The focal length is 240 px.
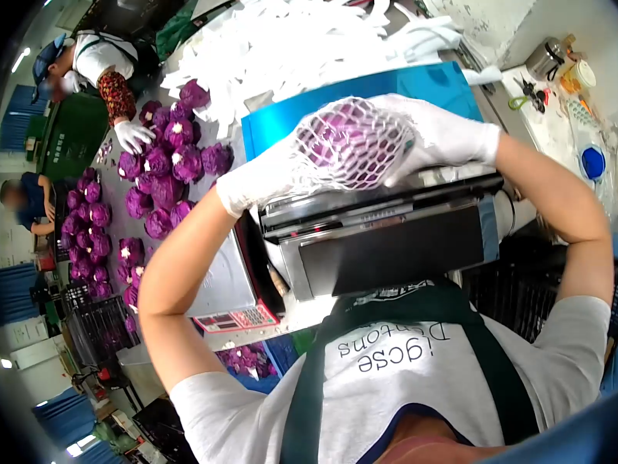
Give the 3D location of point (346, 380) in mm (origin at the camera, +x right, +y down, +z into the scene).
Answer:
(35, 152, 206)

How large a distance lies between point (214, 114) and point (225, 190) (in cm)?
58.4

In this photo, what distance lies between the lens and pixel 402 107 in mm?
210

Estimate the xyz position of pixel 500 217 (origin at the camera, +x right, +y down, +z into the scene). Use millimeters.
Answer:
(496, -38, 469)

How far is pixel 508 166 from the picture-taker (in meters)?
0.163

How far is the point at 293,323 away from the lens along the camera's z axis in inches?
26.18

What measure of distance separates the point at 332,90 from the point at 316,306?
571 millimetres

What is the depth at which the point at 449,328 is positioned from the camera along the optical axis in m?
0.215

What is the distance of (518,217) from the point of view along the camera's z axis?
416mm

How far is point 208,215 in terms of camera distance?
24.2cm

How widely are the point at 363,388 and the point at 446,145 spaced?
25.5cm

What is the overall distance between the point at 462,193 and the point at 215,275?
61.0 cm

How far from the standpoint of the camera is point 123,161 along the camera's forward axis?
24.03 inches

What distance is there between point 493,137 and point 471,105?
253mm

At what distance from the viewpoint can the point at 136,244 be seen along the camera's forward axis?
0.768 m

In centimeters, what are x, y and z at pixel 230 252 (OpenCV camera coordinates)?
(-19.6, 5.0, 57.1)

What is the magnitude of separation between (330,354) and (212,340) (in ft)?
2.222

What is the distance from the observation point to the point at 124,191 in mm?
872
